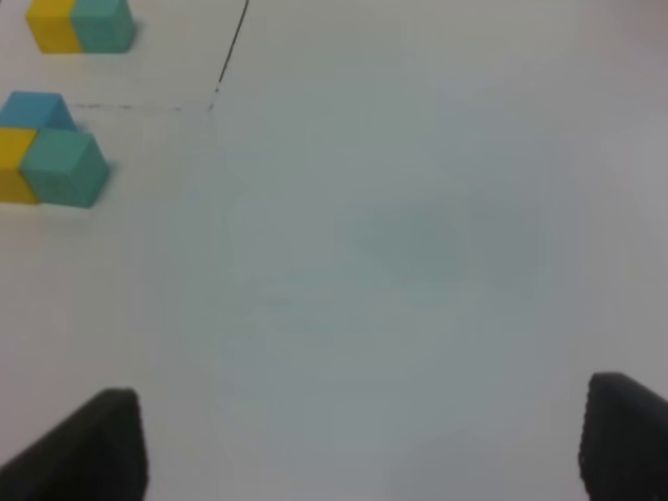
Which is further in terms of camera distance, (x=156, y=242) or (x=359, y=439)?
(x=156, y=242)

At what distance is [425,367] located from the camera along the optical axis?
1.237ft

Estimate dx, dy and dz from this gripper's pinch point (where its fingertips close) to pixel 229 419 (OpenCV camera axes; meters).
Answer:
(-0.062, 0.064, 0.237)

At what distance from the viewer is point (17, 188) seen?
44.6cm

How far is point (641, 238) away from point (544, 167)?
3.39 inches

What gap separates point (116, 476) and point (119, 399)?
0.012m

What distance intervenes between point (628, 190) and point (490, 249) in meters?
0.120

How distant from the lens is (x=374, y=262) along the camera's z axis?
425 mm

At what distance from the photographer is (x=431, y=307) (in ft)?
1.323

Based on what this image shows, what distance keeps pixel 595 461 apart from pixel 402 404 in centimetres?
25.3

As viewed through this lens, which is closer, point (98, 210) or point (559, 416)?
point (559, 416)

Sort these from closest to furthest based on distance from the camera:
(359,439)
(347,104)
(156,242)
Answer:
(359,439), (156,242), (347,104)

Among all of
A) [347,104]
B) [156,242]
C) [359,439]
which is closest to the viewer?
[359,439]

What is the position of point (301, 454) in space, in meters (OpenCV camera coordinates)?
(-0.019, 0.110, 0.345)

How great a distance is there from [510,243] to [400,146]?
119 millimetres

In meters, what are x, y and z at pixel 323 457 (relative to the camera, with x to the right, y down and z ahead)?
(-0.007, 0.111, 0.344)

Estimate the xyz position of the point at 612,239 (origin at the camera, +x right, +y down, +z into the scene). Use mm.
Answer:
(188, -8, 437)

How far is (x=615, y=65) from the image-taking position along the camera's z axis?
556 mm

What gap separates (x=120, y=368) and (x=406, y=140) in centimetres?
26.9

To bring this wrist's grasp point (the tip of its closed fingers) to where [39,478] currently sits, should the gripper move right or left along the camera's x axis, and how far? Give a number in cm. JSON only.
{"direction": "left", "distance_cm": 4.2}

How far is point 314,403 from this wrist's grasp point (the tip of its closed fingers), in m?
0.250

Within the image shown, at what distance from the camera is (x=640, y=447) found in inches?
3.90

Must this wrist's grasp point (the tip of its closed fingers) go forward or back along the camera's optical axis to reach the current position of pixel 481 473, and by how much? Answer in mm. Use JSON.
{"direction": "forward", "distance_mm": 219}

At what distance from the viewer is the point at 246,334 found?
39.1cm

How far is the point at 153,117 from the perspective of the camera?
512 millimetres

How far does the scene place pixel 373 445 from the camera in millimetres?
348

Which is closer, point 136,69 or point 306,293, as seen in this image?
point 306,293
